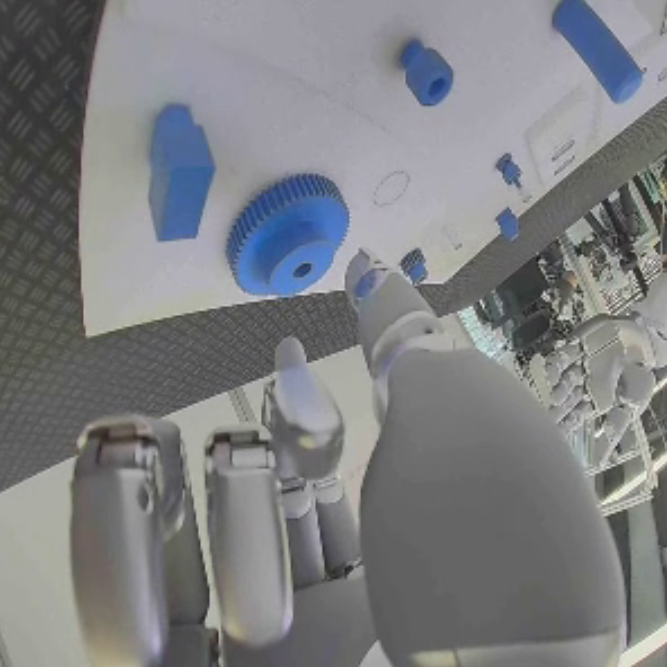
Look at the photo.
Pixel (188, 278) is how far from the camera? Round it.
Roughly 14 cm
Depth-wise, which is further back, the small blue block at (181, 170) or pixel (440, 203)?
Pixel (440, 203)
please estimate depth for pixel (526, 237)
Round it.
Roughly 43 cm
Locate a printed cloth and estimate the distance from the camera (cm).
No printed cloth in this image
